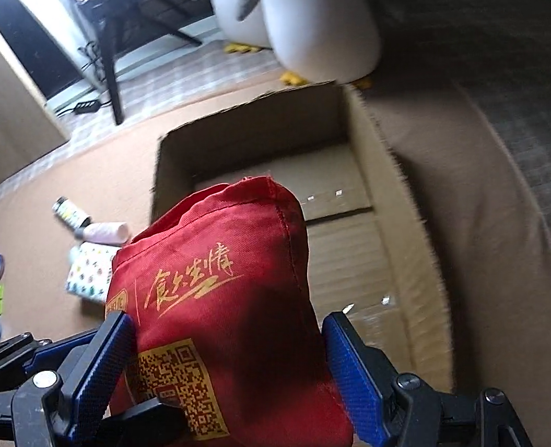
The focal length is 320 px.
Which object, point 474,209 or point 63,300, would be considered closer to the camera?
point 474,209

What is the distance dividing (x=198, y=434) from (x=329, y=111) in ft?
0.839

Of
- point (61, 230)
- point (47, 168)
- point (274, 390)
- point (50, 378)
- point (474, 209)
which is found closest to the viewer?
point (50, 378)

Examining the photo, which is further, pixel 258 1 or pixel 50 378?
pixel 258 1

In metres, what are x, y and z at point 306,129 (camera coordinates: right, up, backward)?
(0.029, 0.084, -0.280)

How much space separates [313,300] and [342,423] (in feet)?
0.470

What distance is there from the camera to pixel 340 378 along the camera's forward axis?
0.091m

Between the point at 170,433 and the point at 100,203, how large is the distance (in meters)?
0.327

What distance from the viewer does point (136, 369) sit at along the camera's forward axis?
0.303ft

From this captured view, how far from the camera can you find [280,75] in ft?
1.201

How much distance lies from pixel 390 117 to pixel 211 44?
1.064 feet

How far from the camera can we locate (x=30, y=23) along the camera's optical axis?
34.8 cm

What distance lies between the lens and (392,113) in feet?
0.972

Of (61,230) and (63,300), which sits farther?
(61,230)

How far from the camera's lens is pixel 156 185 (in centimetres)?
23.8

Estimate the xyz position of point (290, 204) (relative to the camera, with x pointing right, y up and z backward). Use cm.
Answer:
(0.6, 0.7, -11.6)

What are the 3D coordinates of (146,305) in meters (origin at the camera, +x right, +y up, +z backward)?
(-0.044, -0.028, -0.102)

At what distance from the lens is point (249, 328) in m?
0.091

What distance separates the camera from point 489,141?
0.840ft

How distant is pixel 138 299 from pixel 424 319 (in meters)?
0.159

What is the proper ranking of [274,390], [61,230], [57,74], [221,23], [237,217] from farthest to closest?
1. [57,74]
2. [221,23]
3. [61,230]
4. [237,217]
5. [274,390]

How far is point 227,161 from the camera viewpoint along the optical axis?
297 mm

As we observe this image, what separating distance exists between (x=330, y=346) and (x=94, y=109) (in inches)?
20.92
